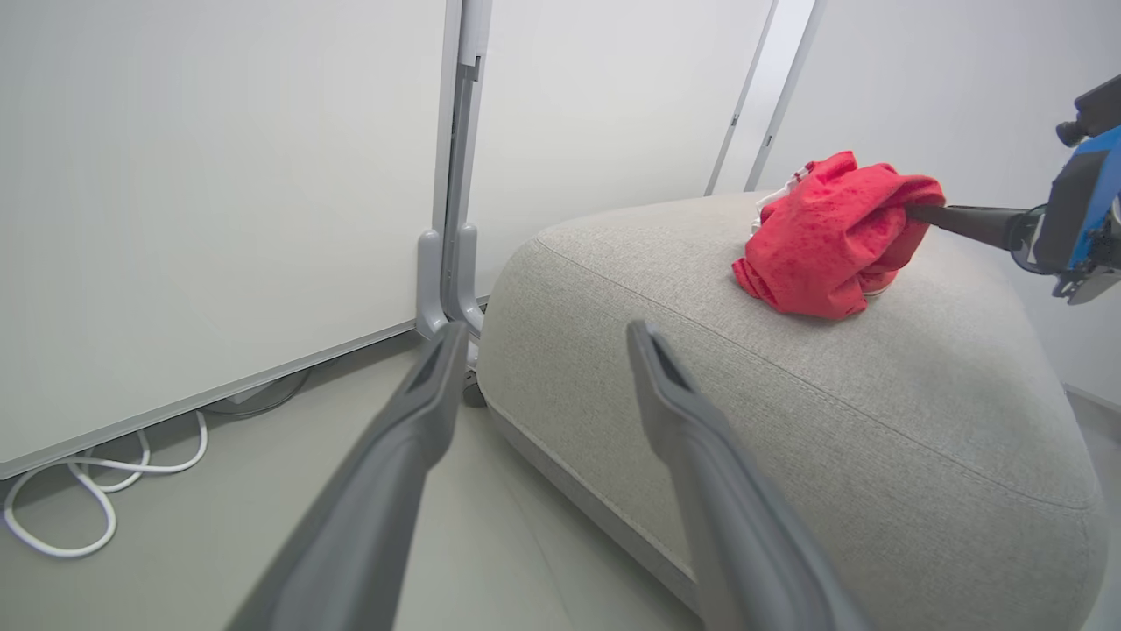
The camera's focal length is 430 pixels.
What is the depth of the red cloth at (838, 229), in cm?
32.6
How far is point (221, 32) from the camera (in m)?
0.39
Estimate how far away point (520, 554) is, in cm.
50.0
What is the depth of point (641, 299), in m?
0.39
